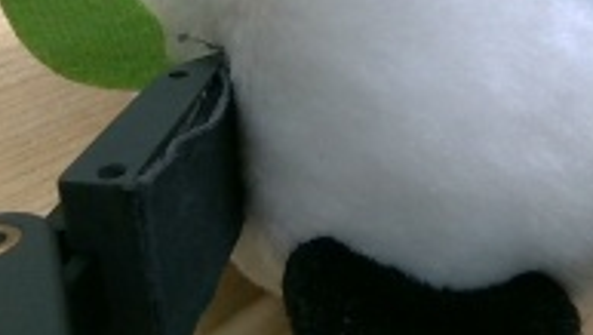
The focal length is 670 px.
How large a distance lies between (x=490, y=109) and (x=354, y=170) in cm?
1.8

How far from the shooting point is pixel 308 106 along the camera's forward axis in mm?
79

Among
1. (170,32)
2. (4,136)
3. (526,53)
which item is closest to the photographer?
(526,53)

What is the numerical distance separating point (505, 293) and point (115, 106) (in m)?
0.10

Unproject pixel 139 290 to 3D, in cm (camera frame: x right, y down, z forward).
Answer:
(-1.5, 1.2, 7.0)

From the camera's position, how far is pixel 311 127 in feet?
0.26

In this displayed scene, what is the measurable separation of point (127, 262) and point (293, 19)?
0.104 ft

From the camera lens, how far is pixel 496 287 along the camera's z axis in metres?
0.08

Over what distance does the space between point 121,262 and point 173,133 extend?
0.01 metres

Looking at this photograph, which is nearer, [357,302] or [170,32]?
[357,302]

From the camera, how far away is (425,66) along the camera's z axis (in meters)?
0.07

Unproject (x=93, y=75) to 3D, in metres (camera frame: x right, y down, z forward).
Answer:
(-0.033, -0.016, 0.116)

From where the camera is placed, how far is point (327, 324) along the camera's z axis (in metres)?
0.08

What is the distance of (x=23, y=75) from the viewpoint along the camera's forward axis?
0.509ft

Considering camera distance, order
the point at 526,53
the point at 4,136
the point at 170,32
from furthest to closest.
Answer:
the point at 4,136, the point at 170,32, the point at 526,53

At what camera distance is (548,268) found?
0.07 metres

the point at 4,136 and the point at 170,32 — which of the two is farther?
the point at 4,136

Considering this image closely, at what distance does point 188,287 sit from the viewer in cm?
7.7

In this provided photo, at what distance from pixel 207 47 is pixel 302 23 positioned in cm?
2.3

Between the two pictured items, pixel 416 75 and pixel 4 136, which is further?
pixel 4 136

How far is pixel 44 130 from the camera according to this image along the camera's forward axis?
0.15 m

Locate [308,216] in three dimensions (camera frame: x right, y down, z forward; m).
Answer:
(0.002, 0.006, 0.085)
